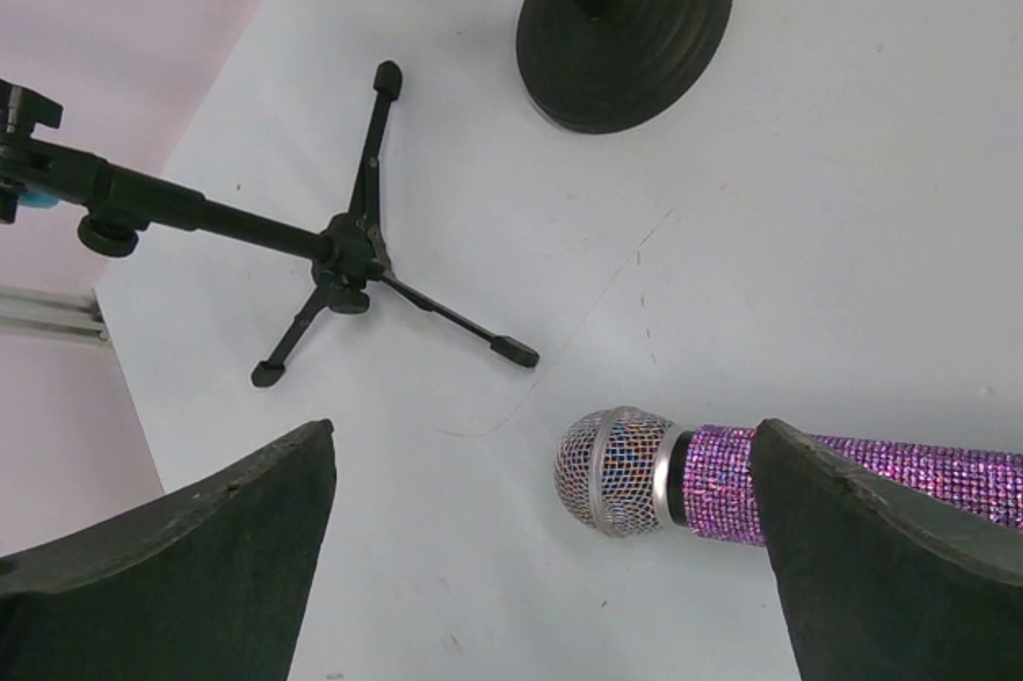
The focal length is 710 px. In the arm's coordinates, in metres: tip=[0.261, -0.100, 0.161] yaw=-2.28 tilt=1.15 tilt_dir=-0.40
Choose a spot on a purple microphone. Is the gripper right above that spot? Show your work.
Purple microphone: pixel (654, 474)
Going straight down, the gripper lands at: (731, 448)
Offset right in the image ≈ -0.027 m
Offset up in the image ≈ -0.009 m
Image right, in the arm's axes = (cos(yaw), sin(yaw)) = (cos(-2.28), sin(-2.28)) = (-0.651, -0.759)
Image up, in the arm's axes = (-sin(yaw), cos(yaw)) = (0.759, -0.651)
Move = offset right × image right + offset up × image up = -0.027 × (-0.651, -0.759) + (-0.009) × (0.759, -0.651) = (0.011, 0.026) m
Goal = tip + move = (0.261, -0.100) + (0.011, 0.026) = (0.272, -0.074) m
Distance to move = √(0.011² + 0.026²) = 0.028 m
Lined up (within 0.02 m)? 0.028 ≥ 0.02, so no
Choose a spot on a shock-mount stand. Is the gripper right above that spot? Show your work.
Shock-mount stand: pixel (18, 164)
Going straight down, the gripper lands at: (731, 448)
Offset right in the image ≈ -0.207 m
Offset up in the image ≈ 0.104 m
Image right, in the arm's axes = (cos(yaw), sin(yaw)) = (cos(-2.28), sin(-2.28)) = (-0.651, -0.759)
Image up, in the arm's axes = (-sin(yaw), cos(yaw)) = (0.759, -0.651)
Move = offset right × image right + offset up × image up = -0.207 × (-0.651, -0.759) + 0.104 × (0.759, -0.651) = (0.214, 0.089) m
Goal = tip + move = (0.261, -0.100) + (0.214, 0.089) = (0.475, -0.011) m
Distance to move = √(0.214² + 0.089²) = 0.232 m
Lined up (within 0.02 m)? 0.232 ≥ 0.02, so no
